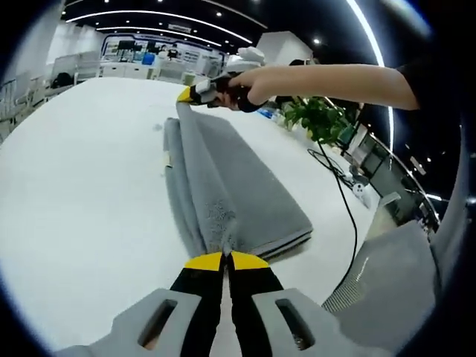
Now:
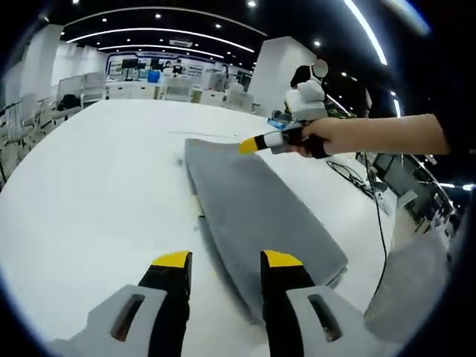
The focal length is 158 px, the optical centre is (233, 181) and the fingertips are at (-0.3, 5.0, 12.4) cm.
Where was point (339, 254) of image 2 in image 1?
[305, 221]
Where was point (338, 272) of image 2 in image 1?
[300, 236]
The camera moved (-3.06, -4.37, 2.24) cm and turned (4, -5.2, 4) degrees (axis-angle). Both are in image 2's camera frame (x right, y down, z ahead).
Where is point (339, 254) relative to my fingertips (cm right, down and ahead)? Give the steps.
Same point in image 1: (305, 221)
Lens distortion: too large to triangulate
Estimated depth: about 18.0 cm
Right of the camera: about 16.1 cm
Down from the camera: about 11.2 cm
Offset = (right, down, depth) - fingertips = (16.1, 11.2, 18.0) - (-0.3, 5.0, 12.4) = (16.4, 6.2, 5.6) cm
Would the fingertips close on that exact spot? no
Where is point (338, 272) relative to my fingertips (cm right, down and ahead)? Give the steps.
Same point in image 1: (300, 236)
Lens distortion: too large to triangulate
Estimated depth: about 15.2 cm
Right of the camera: about 14.3 cm
Down from the camera: about 12.5 cm
Offset = (right, down, depth) - fingertips = (14.3, 12.5, 15.2) - (-0.3, 5.0, 12.4) = (14.6, 7.5, 2.8) cm
Would the fingertips close on that exact spot? no
